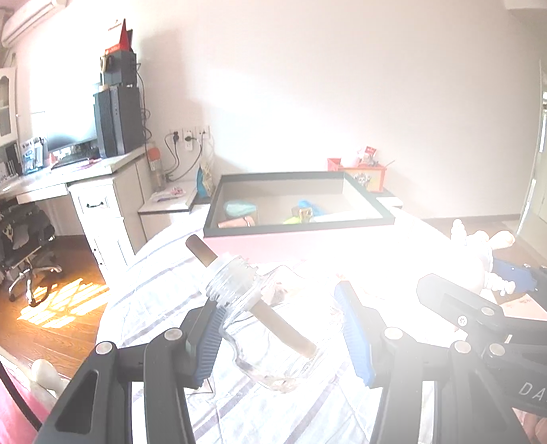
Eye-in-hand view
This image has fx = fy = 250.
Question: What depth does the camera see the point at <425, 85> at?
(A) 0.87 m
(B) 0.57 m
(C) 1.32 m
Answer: C

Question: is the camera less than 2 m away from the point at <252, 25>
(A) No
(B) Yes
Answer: B

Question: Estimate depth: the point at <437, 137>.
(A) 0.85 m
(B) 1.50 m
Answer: B

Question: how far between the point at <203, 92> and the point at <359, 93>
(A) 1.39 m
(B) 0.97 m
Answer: B

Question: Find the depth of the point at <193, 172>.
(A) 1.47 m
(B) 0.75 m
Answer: A

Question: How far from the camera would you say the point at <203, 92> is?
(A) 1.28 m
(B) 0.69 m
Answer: A

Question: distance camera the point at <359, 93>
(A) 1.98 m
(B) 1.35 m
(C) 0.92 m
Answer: B

